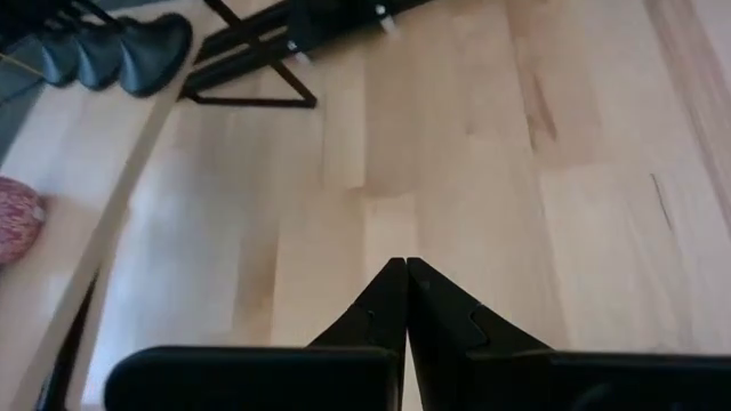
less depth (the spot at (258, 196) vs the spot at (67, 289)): the spot at (67, 289)
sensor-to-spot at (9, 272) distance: 266 mm
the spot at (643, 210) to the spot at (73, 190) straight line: 389 mm
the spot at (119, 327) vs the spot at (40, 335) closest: the spot at (40, 335)
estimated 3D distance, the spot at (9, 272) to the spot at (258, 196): 199 mm
